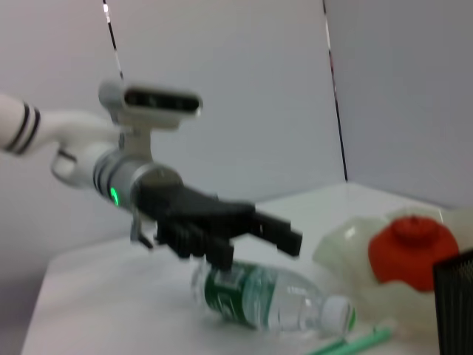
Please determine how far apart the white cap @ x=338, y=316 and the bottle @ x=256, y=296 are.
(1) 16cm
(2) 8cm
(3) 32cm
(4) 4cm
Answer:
2
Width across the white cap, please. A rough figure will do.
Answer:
3cm.
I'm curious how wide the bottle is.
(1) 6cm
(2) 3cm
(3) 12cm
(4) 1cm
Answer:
1
